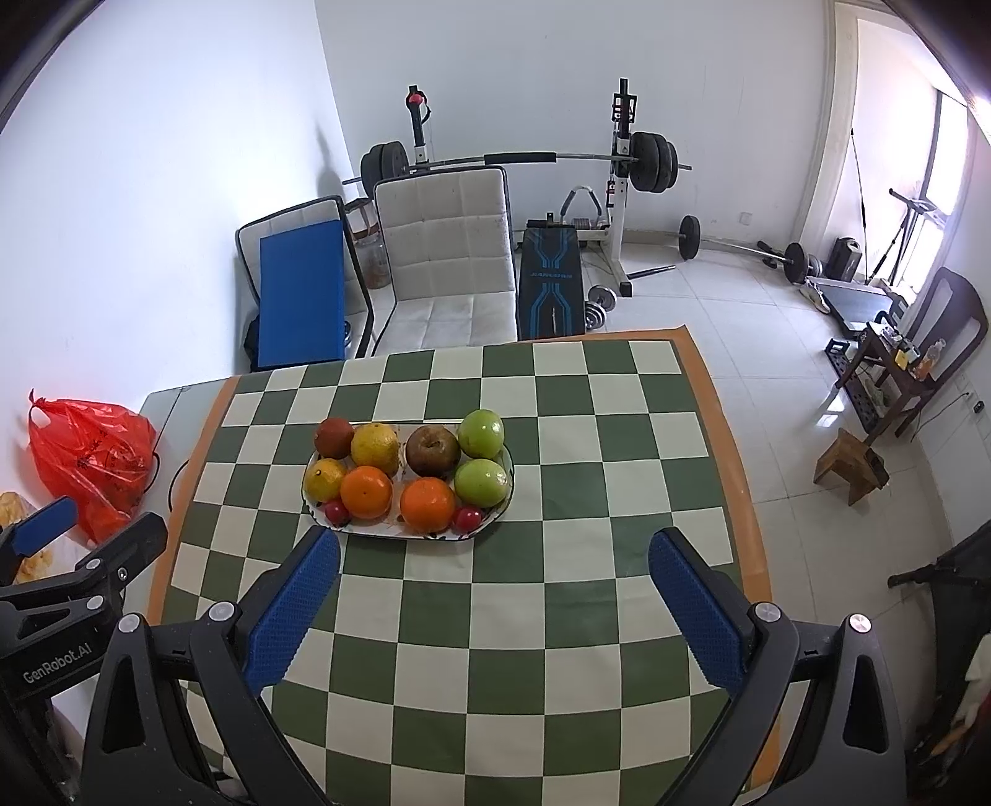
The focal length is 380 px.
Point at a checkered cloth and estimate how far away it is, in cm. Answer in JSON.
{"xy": [521, 661], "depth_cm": 33.9}
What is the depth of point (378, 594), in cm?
39.3
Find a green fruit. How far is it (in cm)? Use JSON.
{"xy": [480, 480], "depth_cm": 40.7}
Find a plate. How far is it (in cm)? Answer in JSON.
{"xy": [387, 527], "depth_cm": 42.7}
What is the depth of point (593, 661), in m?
0.331
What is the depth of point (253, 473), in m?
0.502
